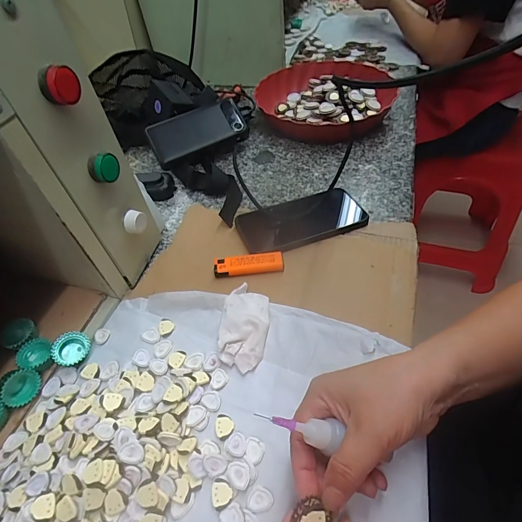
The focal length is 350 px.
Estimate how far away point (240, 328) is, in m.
0.341
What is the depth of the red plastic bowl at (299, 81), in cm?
65.2
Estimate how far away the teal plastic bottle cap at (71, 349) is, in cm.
34.9
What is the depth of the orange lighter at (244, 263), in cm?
40.9
